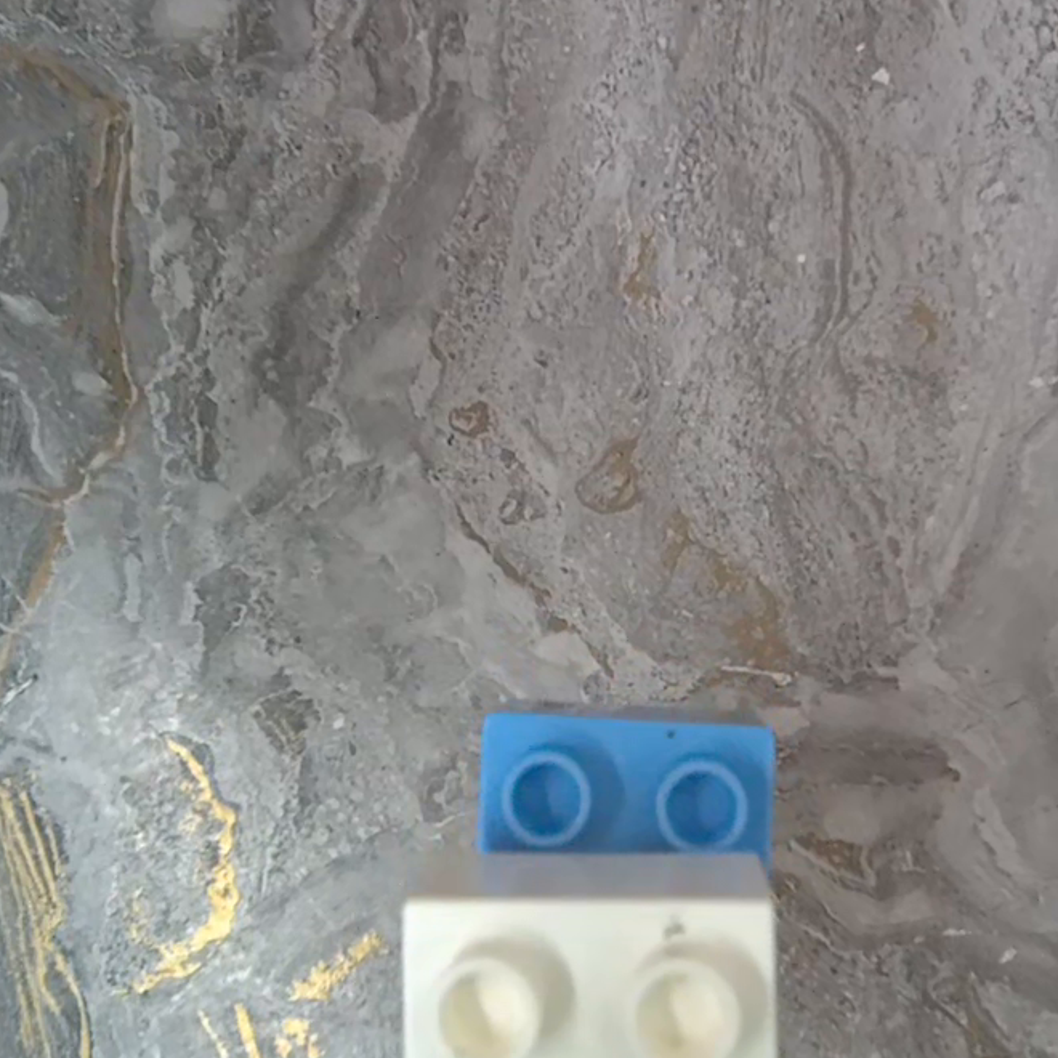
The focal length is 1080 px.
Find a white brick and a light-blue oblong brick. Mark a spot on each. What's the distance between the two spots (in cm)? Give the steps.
White brick: at (593, 994), depth ~ 9.2 cm
Light-blue oblong brick: at (627, 791), depth ~ 11.1 cm
Gap in the image plane ~ 1.4 cm
Depth gap = 11.1 - 9.2 = 1.9 cm
Total distance = sqrt(gap in the image plane**2 + depth gap**2) = sqrt(1.4**2 + 1.9**2) = 2.4 cm
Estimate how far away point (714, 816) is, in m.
0.110
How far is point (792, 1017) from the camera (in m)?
0.228
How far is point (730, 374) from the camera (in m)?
0.235
